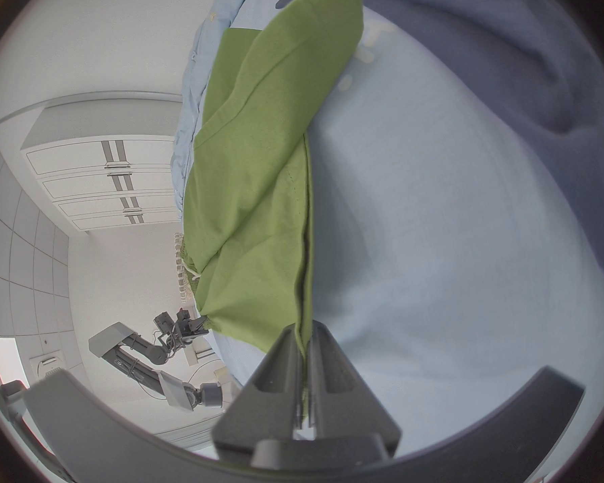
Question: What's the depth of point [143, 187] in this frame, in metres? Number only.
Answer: 1.322

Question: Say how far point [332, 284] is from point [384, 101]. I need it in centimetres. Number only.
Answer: 10.3

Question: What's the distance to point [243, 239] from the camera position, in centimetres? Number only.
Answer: 16.8

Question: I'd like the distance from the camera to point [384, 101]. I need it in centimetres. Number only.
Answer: 6.3

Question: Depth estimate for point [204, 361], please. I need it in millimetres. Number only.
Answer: 2451

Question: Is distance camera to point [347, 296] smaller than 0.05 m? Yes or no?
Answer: no

